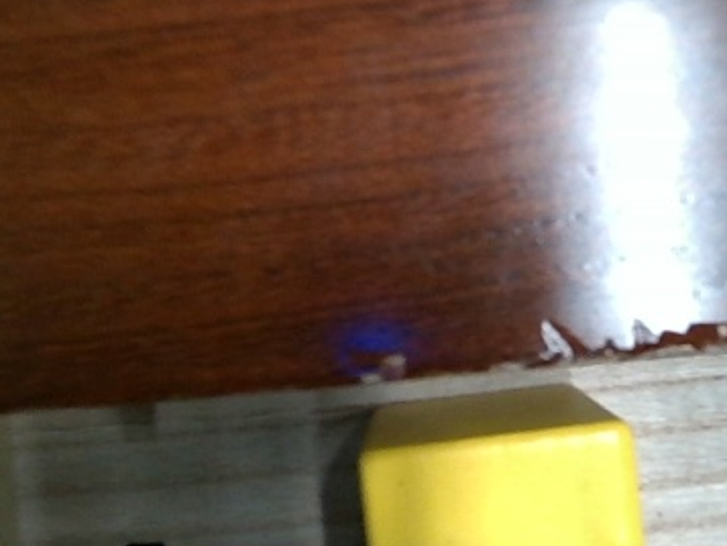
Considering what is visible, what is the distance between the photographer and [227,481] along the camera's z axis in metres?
0.192

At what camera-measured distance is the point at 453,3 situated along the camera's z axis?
10.1 centimetres

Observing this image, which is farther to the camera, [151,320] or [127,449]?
[127,449]

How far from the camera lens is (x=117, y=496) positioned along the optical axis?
0.635ft

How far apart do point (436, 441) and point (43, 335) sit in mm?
71

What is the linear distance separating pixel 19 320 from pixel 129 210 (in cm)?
2.0

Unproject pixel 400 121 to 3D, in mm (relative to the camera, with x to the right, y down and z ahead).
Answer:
(5, -19, 101)

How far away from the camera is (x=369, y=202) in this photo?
4.00 inches

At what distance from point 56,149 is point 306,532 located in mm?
118

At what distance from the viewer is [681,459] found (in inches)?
7.41

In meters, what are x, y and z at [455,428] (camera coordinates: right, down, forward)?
(0.018, 0.031, 0.154)

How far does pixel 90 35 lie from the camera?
105 mm

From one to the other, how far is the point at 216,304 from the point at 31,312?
2.4 cm

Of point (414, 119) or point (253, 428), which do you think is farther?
point (253, 428)

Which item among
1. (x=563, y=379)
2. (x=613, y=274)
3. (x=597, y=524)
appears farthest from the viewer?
(x=563, y=379)

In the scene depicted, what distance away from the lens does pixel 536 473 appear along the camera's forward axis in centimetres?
14.2

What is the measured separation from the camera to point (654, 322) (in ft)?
0.322
